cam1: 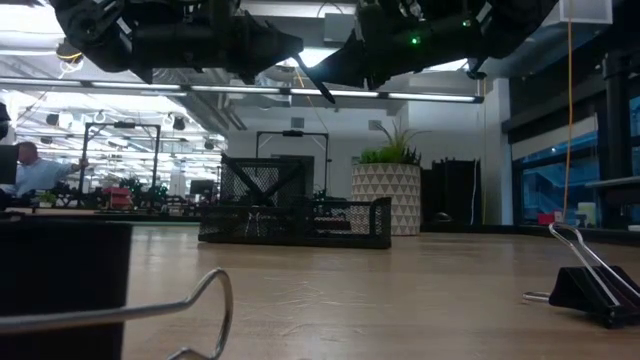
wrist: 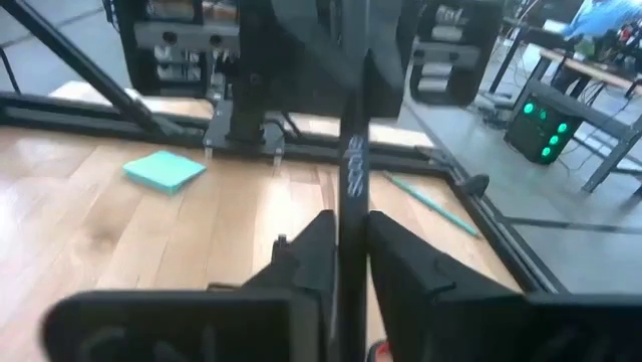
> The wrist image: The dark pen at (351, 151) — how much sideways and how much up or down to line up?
0.1 cm to the left, then 2.8 cm up
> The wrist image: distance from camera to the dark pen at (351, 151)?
10.2 cm
